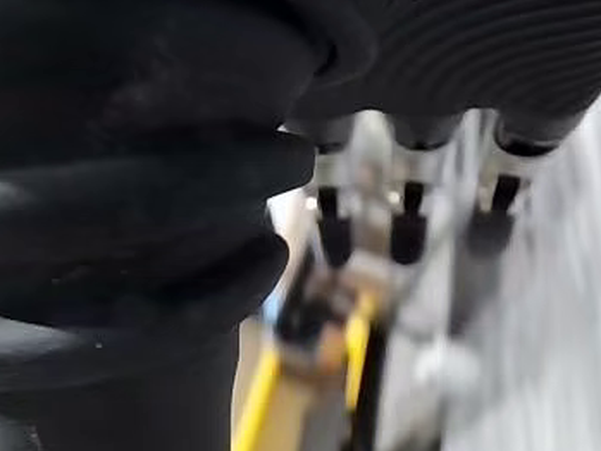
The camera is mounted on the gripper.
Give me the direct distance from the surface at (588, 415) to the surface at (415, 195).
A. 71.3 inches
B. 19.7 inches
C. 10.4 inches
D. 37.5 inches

D. 37.5 inches

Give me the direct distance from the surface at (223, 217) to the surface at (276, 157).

0.4 inches

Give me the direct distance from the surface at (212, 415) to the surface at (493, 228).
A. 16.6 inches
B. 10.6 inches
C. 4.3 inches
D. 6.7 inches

C. 4.3 inches

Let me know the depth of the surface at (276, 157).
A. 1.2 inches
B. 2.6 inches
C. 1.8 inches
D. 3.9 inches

B. 2.6 inches

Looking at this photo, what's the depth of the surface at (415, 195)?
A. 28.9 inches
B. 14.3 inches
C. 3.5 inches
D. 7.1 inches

D. 7.1 inches

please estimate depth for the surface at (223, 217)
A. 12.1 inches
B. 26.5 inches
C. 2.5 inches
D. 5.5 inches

C. 2.5 inches

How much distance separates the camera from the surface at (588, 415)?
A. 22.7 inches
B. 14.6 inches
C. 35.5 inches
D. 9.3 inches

C. 35.5 inches

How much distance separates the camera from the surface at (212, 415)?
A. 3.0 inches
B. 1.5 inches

A. 3.0 inches

